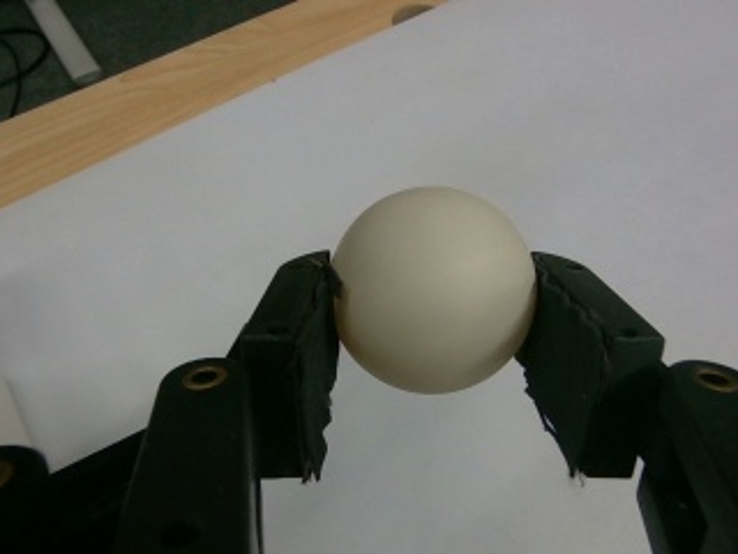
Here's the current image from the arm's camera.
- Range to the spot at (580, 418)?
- The spot at (580, 418) sits about 7.8 centimetres away.
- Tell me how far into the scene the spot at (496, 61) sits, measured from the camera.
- Roughly 36.9 centimetres from the viewpoint.
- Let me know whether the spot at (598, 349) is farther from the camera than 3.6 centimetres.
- yes
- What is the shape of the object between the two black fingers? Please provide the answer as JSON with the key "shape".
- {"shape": "sphere"}
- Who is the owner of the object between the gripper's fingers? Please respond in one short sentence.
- The photo does not show who owns it, so I cannot tell.
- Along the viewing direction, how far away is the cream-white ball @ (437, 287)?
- About 8.5 centimetres from the camera.
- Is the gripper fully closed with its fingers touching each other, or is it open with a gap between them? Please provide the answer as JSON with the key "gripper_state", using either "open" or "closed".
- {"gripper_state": "open"}
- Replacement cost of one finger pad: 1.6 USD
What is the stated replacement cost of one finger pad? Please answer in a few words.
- 1.6 USD
